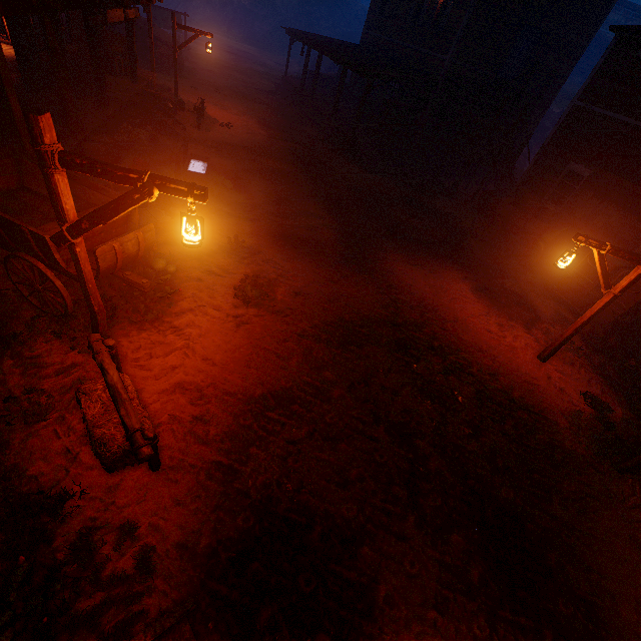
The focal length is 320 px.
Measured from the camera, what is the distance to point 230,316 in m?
6.47

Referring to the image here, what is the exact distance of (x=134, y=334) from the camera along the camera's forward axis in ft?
18.3

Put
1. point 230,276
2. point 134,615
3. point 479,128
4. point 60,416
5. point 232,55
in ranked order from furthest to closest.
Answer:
point 232,55, point 479,128, point 230,276, point 60,416, point 134,615

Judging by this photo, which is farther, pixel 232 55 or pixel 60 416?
pixel 232 55

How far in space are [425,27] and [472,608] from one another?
890 inches

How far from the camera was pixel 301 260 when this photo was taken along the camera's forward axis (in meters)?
8.62

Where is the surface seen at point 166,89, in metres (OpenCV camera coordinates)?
(-7.92, -11.90, 16.52)

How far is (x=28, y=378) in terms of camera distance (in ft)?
15.0

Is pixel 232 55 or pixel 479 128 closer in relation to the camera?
pixel 479 128

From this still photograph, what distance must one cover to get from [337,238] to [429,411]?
6.05 meters

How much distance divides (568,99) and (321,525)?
4370 centimetres

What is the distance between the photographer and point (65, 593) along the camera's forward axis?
320 centimetres

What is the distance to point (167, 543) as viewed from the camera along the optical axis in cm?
367

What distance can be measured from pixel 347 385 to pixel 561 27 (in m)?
21.6

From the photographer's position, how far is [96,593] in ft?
10.6

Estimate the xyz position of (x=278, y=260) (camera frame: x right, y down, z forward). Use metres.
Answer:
(-1.08, -1.55, 8.32)

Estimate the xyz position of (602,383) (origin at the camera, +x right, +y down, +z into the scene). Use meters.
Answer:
(7.24, 1.61, 8.23)

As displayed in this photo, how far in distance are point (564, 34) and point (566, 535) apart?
73.6ft

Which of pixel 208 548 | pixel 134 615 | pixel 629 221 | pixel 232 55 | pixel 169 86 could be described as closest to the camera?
pixel 134 615

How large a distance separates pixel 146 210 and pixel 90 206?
1.54 m

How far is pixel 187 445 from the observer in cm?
449

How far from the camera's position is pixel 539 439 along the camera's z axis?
20.7 ft

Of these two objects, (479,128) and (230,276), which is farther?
(479,128)
